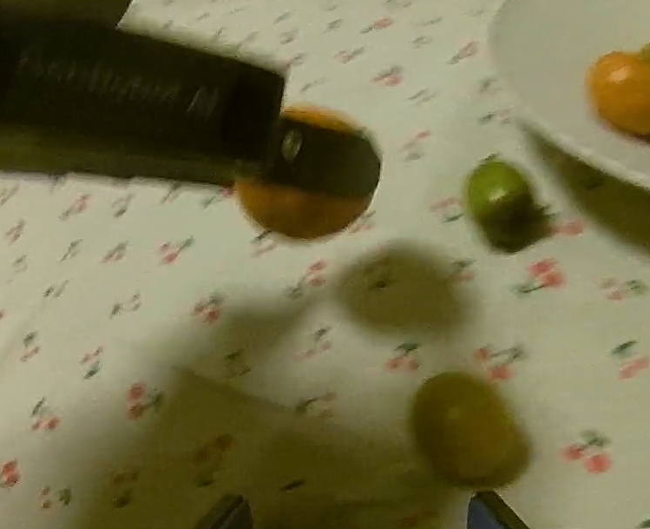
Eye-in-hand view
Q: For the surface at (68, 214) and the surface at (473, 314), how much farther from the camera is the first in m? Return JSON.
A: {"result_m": 0.108}
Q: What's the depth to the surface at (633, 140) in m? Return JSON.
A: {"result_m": 0.228}
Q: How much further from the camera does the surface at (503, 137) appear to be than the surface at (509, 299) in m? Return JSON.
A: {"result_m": 0.055}
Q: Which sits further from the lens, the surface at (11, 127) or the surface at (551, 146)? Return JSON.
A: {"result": "surface at (551, 146)"}
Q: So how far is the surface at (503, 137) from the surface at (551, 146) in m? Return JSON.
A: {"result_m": 0.021}
